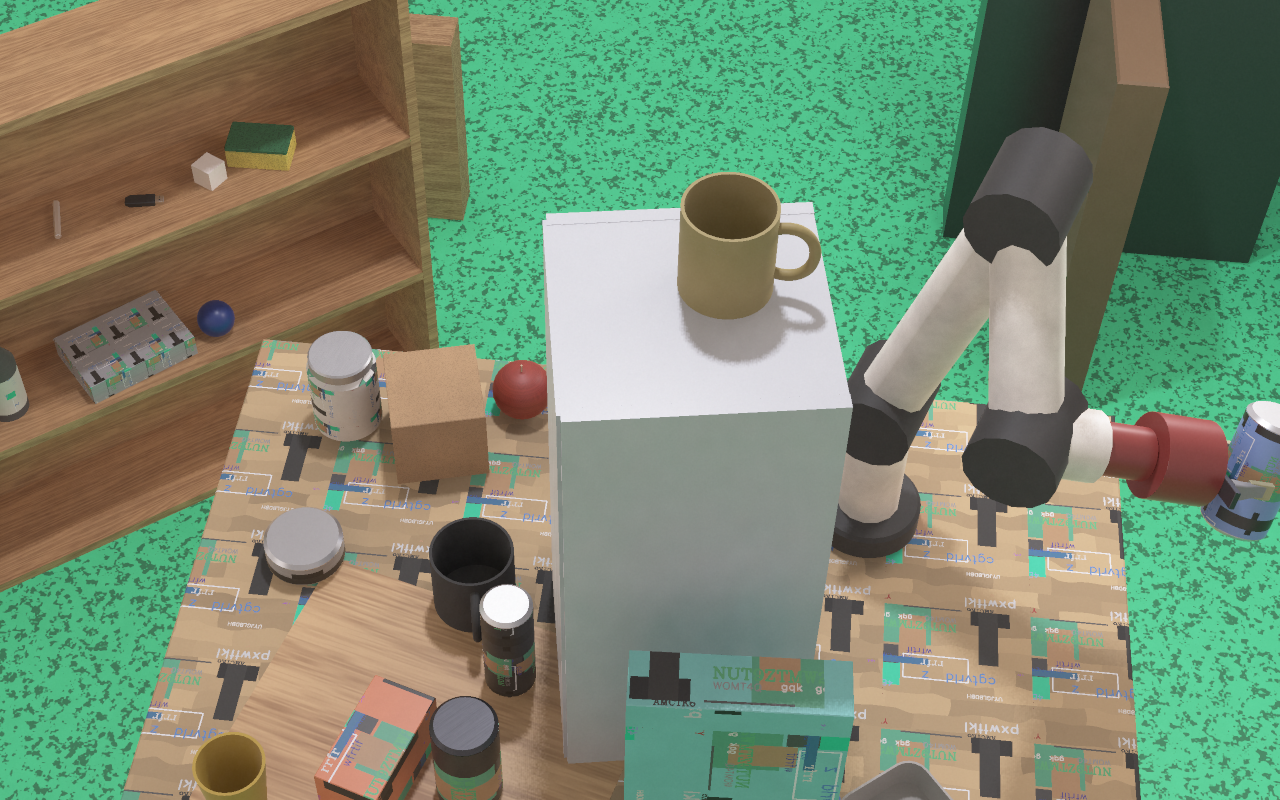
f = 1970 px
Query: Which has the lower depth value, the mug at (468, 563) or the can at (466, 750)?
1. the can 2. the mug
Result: 1
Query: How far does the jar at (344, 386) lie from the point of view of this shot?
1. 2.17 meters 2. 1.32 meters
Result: 1
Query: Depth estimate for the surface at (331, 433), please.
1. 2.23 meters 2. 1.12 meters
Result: 1
